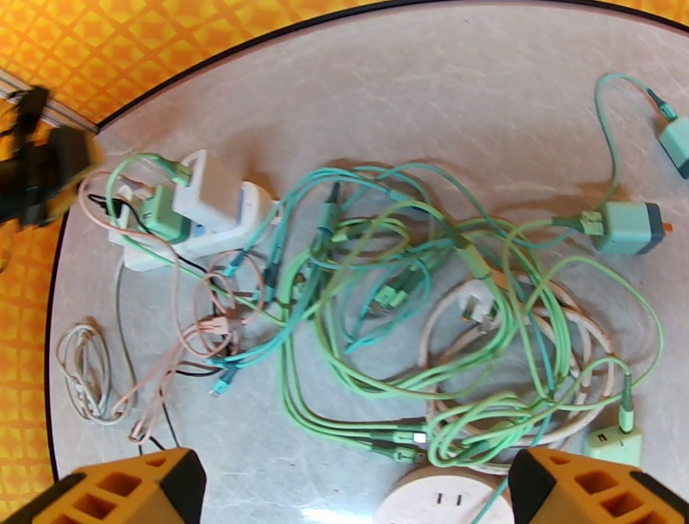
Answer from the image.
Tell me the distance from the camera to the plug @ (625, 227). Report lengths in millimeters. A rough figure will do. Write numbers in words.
One hundred eighty-seven millimetres.
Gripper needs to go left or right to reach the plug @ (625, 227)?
Right.
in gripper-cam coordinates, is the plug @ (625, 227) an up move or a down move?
Up.
